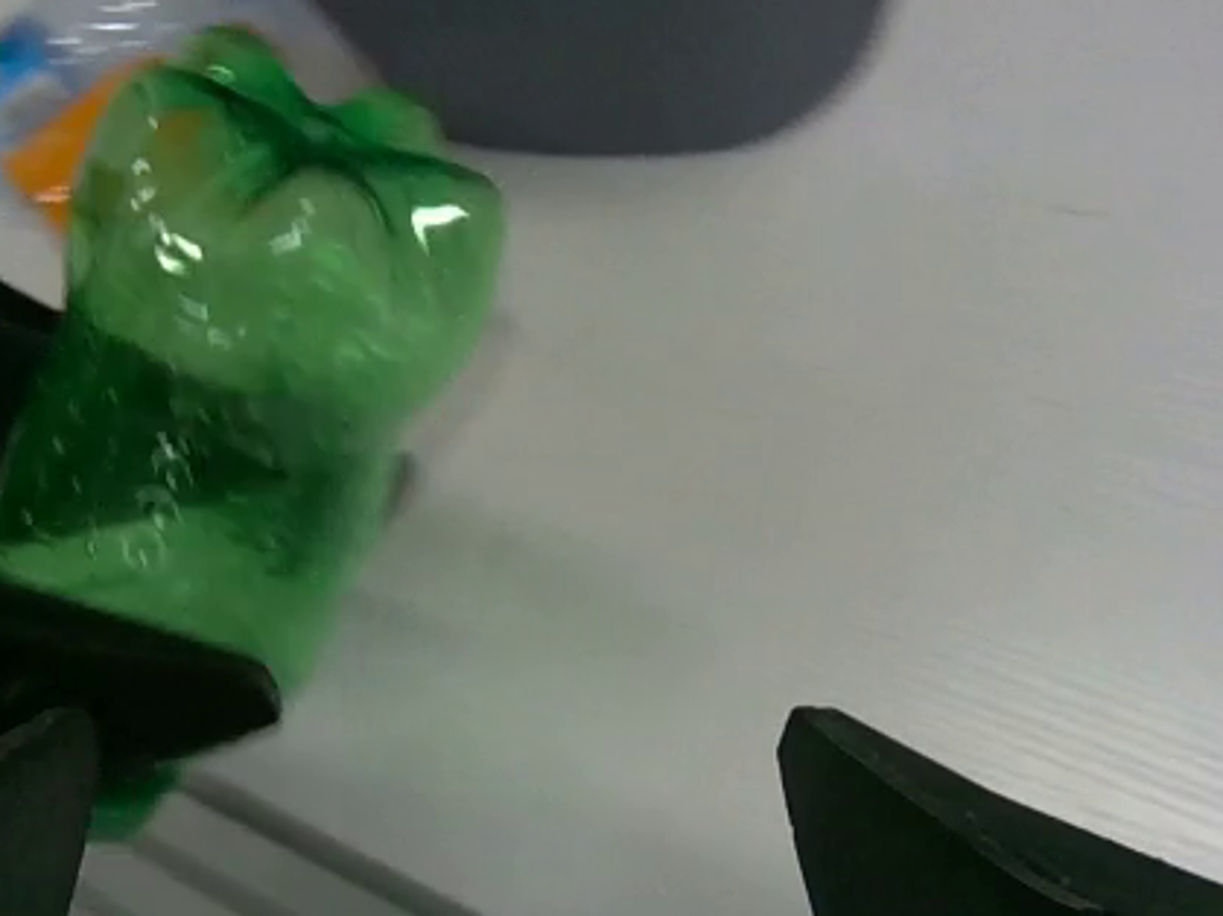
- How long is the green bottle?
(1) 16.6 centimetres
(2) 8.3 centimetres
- 2
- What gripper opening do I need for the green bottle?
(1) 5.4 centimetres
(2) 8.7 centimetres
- 1
